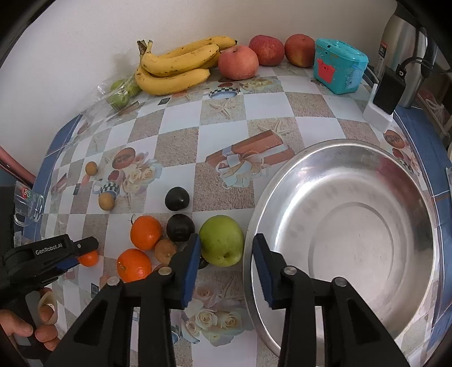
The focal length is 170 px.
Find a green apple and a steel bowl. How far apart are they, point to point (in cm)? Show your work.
Green apple: at (222, 237), depth ≈ 12.0 cm
Steel bowl: at (342, 209), depth ≈ 14.9 cm
Offset across the image ≈ 12.5 cm
Depth offset = 14.9 - 12.0 = 2.9 cm
Total distance = sqrt(offset across the image^2 + depth offset^2) = sqrt(12.5^2 + 2.9^2) = 12.8 cm
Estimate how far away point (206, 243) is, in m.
0.124
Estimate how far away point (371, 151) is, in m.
0.136
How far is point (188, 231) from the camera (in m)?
0.158
